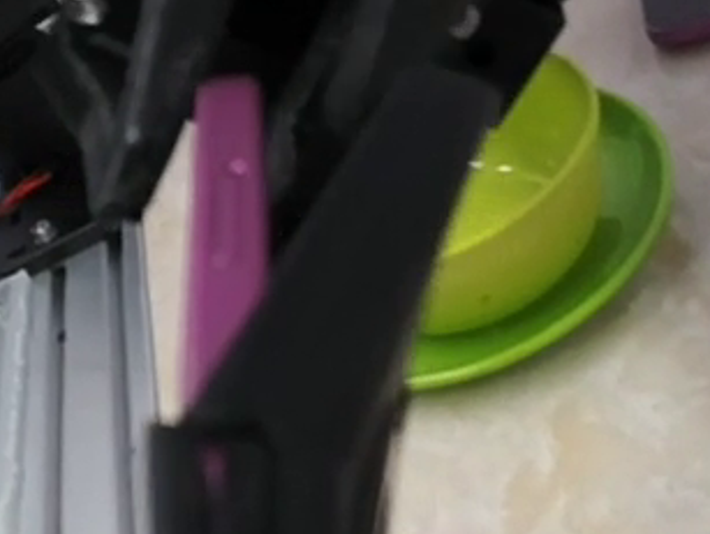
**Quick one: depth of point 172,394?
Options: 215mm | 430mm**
430mm

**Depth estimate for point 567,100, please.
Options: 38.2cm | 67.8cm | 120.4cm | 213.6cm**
38.2cm

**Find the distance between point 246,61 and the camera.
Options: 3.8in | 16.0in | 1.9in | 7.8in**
7.8in

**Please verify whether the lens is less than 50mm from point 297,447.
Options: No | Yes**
No

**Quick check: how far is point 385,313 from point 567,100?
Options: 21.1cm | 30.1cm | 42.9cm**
30.1cm

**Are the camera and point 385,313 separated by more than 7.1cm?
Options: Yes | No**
Yes

